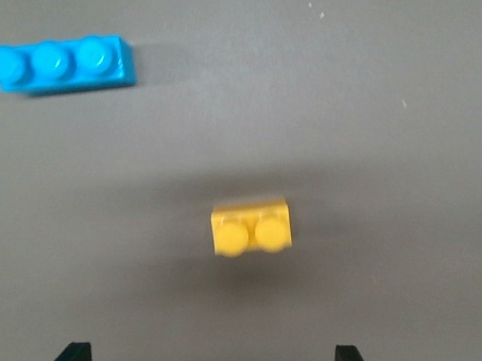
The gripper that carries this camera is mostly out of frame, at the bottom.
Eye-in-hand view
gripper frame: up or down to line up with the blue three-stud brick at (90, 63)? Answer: up
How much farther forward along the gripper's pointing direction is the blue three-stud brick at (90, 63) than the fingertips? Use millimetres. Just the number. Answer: 142
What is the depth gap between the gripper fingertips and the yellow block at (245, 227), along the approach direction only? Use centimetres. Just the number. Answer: 16.3
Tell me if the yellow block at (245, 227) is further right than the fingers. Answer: Yes.
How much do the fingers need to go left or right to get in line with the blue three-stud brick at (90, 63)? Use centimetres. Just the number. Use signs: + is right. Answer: -9.7
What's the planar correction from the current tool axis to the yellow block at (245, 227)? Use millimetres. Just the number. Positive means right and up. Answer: 14, 25
